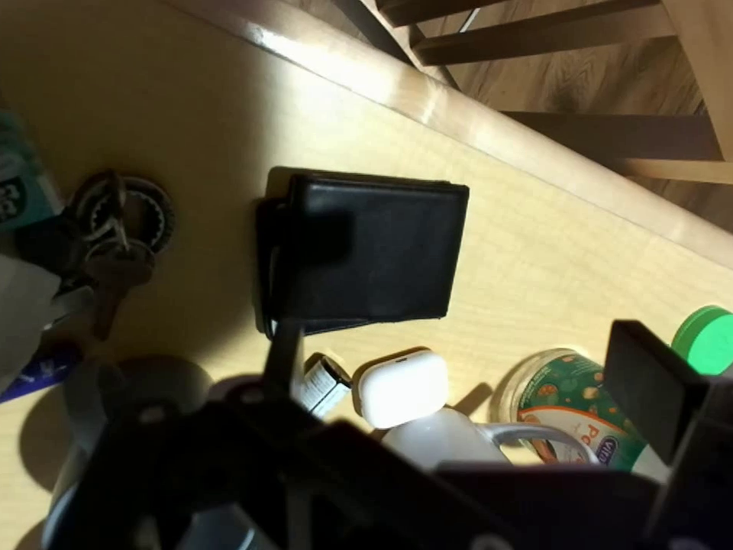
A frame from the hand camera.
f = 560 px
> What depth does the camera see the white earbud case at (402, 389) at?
Maybe 35.7 cm.
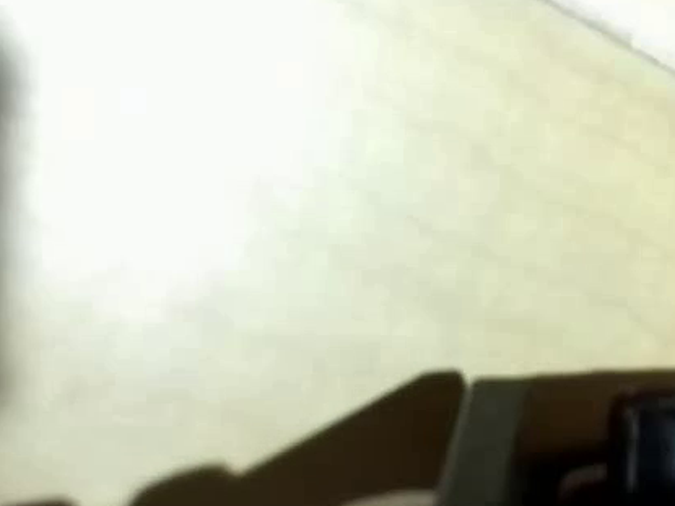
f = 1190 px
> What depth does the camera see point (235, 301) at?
Maybe 15.1 cm.
